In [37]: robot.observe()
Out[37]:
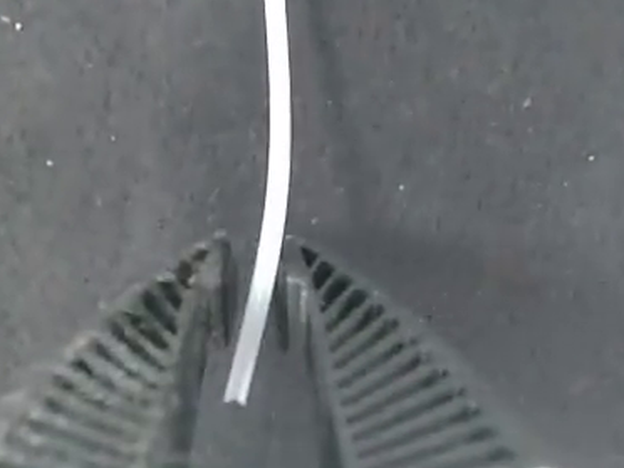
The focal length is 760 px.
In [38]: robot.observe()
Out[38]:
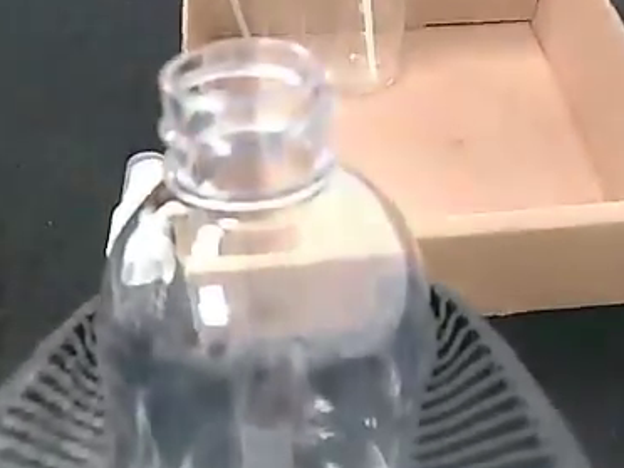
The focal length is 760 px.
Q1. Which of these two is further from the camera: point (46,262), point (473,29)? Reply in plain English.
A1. point (473,29)

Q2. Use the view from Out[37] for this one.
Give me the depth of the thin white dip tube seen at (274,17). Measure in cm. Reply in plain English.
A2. Approximately 13.3 centimeters.

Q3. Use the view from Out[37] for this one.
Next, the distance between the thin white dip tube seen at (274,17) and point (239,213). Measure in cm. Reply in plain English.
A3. Close to 3.6 centimeters.

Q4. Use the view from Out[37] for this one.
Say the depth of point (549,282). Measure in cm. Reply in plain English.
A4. It's 14.6 centimeters away.

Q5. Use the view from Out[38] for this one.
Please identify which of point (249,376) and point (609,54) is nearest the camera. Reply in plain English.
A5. point (249,376)

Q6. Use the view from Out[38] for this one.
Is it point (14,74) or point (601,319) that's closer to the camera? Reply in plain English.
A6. Closer: point (601,319)

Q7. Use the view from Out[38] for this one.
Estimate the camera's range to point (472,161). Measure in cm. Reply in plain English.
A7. About 29.0 centimeters from the camera.

